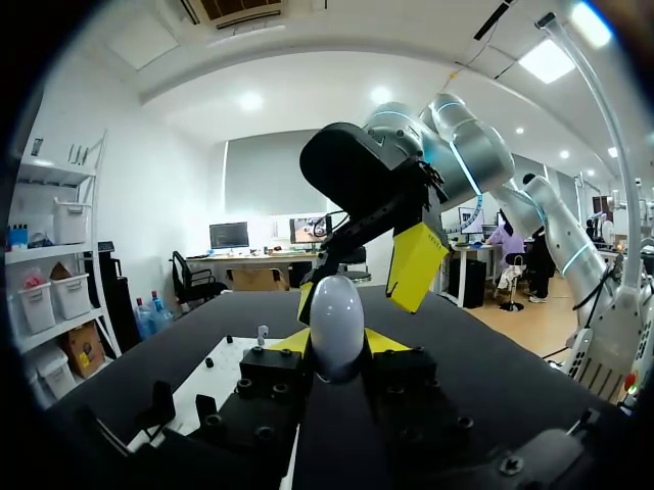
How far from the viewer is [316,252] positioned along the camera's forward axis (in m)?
2.431

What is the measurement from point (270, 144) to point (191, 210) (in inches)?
57.40

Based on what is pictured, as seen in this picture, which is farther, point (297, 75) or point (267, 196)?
point (267, 196)

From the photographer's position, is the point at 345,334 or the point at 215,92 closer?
the point at 345,334

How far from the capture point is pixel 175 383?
0.602ft

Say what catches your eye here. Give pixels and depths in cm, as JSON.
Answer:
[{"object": "pale lilac egg-shaped earbud case", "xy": [337, 312], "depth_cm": 9.6}]

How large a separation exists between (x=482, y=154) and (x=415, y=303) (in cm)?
26.9

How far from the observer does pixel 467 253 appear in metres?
2.480

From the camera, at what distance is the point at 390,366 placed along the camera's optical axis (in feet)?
0.239

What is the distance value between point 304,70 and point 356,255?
6.291 feet

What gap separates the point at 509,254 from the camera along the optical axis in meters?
1.732

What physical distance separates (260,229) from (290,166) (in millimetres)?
965

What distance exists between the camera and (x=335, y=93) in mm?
1949

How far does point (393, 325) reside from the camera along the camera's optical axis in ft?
1.289

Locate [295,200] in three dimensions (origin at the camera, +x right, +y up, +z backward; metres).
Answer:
(-0.559, 0.659, -2.829)

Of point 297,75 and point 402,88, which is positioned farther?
point 402,88

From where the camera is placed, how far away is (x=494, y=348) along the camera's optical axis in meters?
0.240

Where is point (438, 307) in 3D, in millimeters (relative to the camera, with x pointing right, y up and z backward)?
(238, -137, -452)
